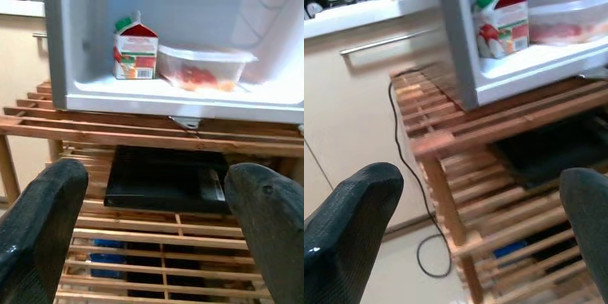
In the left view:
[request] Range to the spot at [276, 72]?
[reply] That's 47.0 cm.
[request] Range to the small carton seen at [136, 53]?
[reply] That's 43.5 cm.
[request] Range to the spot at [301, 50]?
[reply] That's 41.6 cm.
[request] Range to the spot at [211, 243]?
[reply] That's 43.6 cm.
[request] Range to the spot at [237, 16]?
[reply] That's 51.7 cm.
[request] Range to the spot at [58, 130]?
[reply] That's 33.8 cm.
